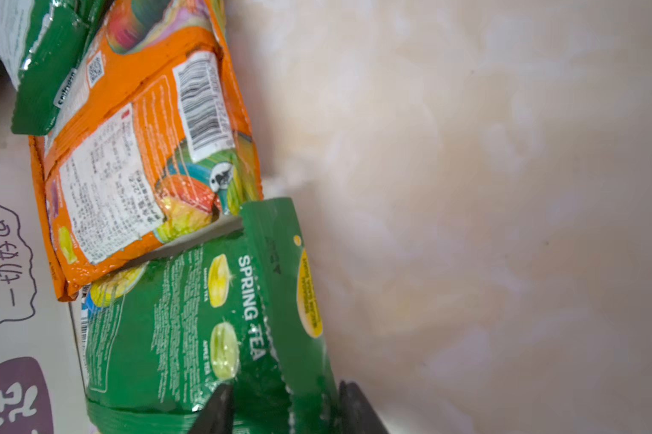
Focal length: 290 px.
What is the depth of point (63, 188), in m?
0.141
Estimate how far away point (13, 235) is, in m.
0.182
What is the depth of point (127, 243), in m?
0.127
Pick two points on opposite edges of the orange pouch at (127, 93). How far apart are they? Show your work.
Real size: about 10.5 cm
Opposite edges: (109, 9), (161, 245)
Size in pixels = sqrt((161 - 109)^2 + (245 - 9)^2) = 242 px
